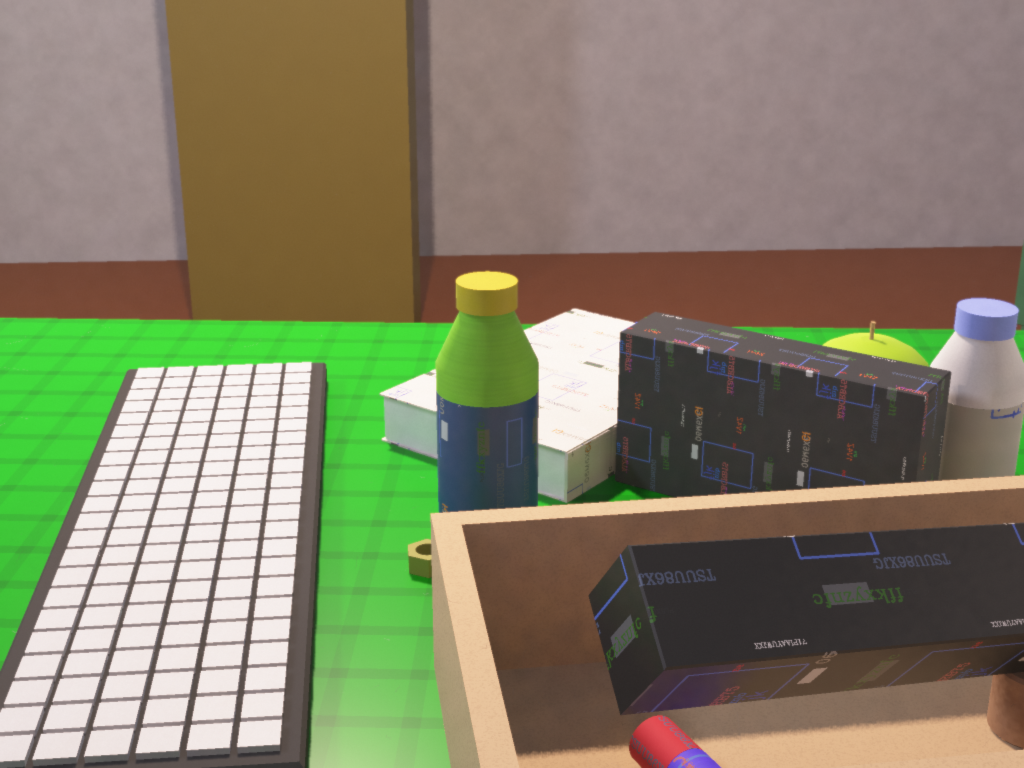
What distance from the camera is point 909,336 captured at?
101.8 centimetres

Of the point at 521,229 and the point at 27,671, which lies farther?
the point at 521,229

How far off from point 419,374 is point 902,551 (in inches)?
19.13

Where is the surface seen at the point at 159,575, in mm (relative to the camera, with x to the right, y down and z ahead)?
(-165, 90, 657)

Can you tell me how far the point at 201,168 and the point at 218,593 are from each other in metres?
2.181

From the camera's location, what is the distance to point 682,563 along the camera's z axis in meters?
0.477

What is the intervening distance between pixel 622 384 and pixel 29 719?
0.356 meters

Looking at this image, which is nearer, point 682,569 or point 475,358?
point 682,569

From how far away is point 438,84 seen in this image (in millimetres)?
3267

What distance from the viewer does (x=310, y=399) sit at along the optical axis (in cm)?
86.7

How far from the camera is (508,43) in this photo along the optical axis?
324.3cm

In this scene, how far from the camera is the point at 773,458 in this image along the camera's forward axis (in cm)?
72.8

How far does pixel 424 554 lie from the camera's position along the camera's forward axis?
70.2cm

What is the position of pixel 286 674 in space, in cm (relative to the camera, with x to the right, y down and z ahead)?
(-9.4, 12.1, 58.5)

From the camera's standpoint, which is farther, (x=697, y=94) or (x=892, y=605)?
(x=697, y=94)

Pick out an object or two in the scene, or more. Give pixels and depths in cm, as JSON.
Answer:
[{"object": "box", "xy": [768, 413], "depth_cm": 72.2}, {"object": "keyboard", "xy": [180, 582], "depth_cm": 65.1}]

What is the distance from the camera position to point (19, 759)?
527 millimetres

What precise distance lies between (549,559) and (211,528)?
199 mm
